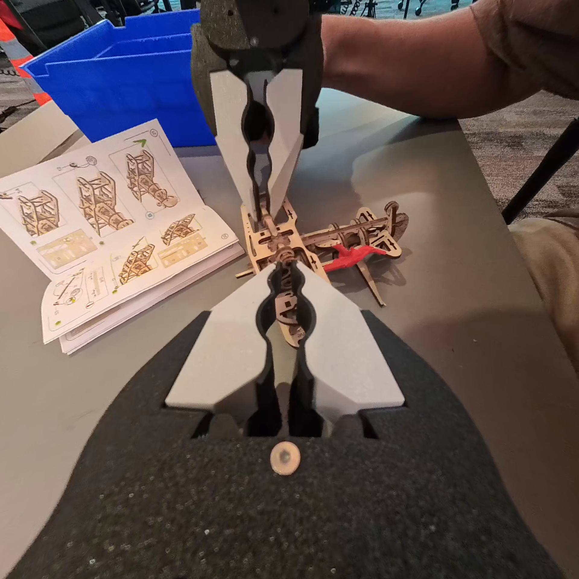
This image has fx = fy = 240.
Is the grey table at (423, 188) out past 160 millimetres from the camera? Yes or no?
yes
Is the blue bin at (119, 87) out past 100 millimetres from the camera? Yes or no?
yes
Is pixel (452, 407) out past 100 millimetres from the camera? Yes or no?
no
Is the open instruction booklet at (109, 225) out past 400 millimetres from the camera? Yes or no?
no
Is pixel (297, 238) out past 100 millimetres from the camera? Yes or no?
yes
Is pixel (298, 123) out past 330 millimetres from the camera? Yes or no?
no
